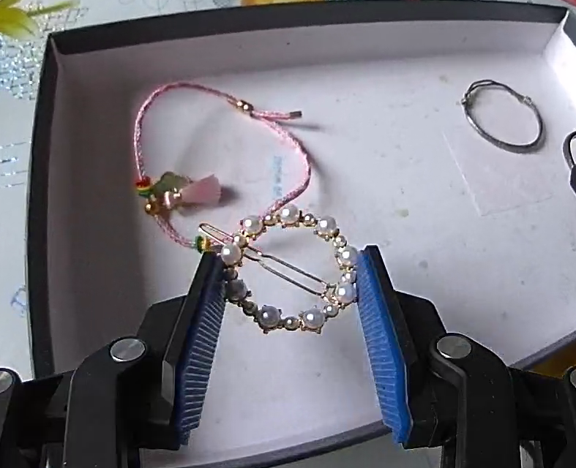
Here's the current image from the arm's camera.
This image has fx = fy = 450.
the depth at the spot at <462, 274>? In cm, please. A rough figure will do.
around 18 cm
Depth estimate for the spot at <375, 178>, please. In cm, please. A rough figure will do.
around 19 cm
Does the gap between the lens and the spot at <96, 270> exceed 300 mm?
no
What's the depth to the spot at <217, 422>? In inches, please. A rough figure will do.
around 6 in
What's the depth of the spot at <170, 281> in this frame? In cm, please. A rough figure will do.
around 16 cm
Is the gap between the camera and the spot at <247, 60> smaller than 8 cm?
no
